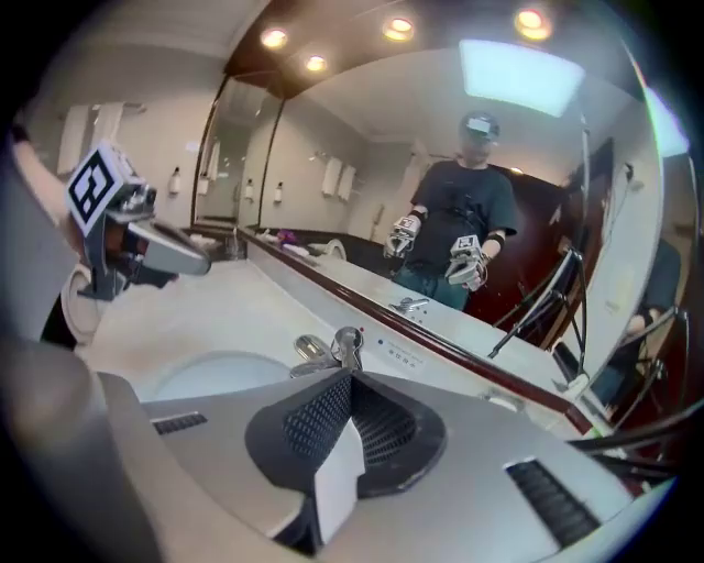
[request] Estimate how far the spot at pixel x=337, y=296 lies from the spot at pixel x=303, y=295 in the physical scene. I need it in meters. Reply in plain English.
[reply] The segment joining the spot at pixel x=303, y=295 and the spot at pixel x=337, y=296 has a length of 0.153 m.
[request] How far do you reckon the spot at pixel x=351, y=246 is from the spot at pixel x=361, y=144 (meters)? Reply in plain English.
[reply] In the real scene, the spot at pixel x=351, y=246 and the spot at pixel x=361, y=144 are separated by 1.262 m, point to point.
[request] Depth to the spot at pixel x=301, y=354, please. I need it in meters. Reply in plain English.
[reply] The image puts the spot at pixel x=301, y=354 at a depth of 0.332 m.
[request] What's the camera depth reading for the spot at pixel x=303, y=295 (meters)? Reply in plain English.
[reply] The z-distance from the camera to the spot at pixel x=303, y=295 is 0.500 m.
